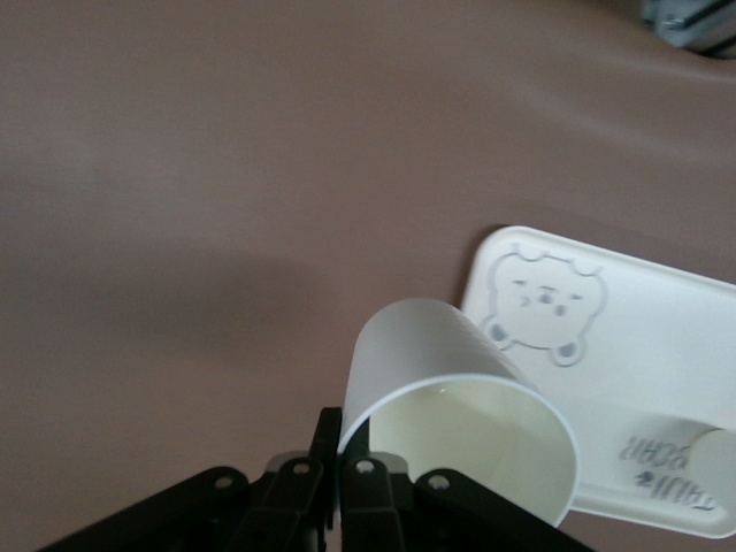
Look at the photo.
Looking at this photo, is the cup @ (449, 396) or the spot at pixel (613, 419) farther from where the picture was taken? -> The spot at pixel (613, 419)
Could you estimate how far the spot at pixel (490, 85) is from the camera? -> 35 centimeters
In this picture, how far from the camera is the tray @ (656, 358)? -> 38 centimeters
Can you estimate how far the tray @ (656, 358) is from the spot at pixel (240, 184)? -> 37 centimeters
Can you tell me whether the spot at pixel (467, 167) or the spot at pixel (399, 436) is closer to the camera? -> The spot at pixel (399, 436)
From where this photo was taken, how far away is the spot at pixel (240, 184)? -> 34 centimeters
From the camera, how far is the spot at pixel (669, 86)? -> 36 centimeters
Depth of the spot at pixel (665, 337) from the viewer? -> 38 centimeters
